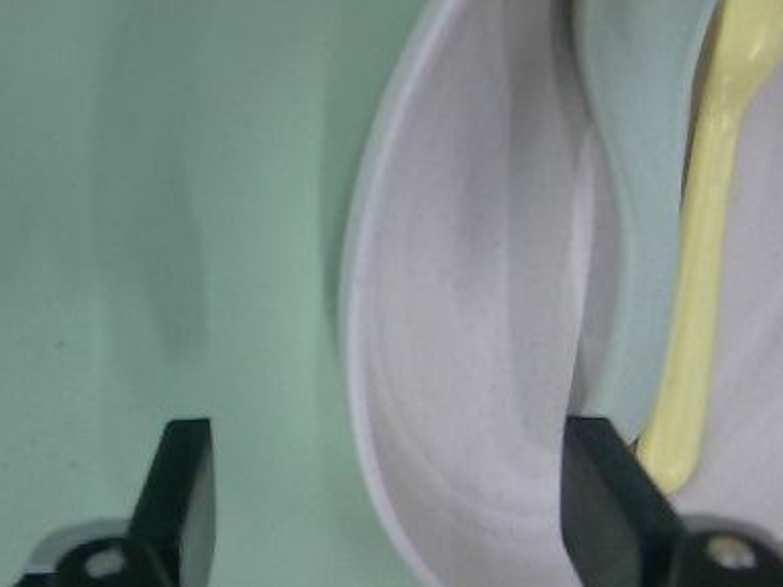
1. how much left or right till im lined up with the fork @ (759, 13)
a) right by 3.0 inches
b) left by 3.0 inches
a)
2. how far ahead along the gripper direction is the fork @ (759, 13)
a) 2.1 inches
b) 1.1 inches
a)
